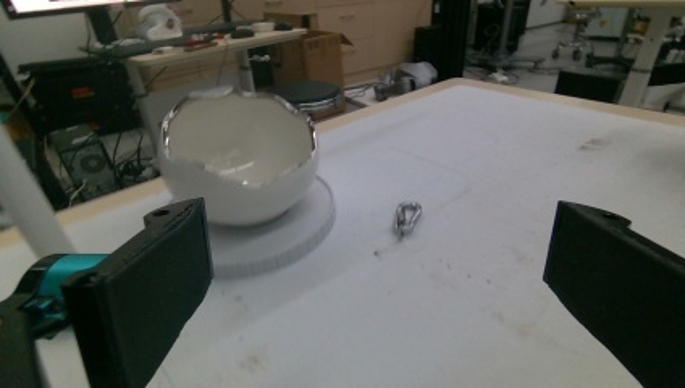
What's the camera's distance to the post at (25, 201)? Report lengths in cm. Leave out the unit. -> 20.9
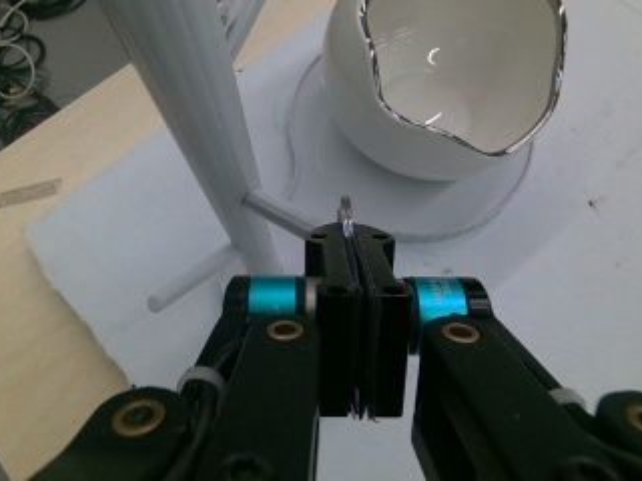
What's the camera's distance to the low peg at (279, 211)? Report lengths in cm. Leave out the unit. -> 13.3
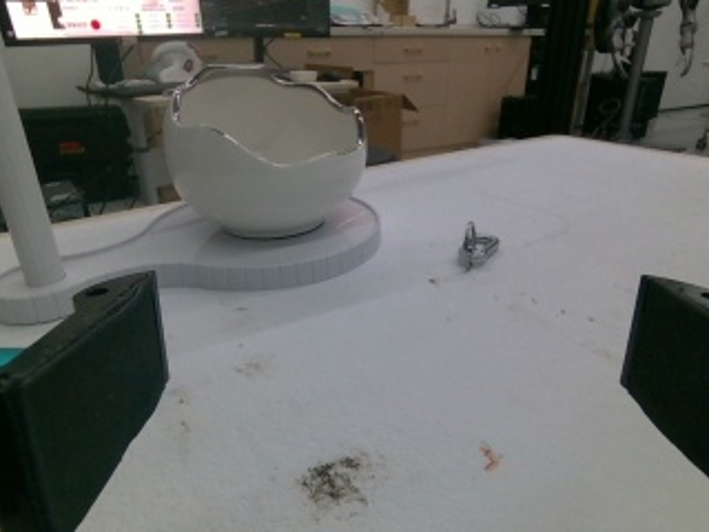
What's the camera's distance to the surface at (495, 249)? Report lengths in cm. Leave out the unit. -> 33.9
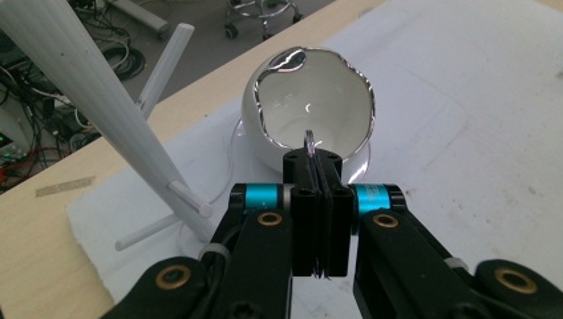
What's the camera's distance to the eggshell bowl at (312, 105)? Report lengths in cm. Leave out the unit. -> 33.5
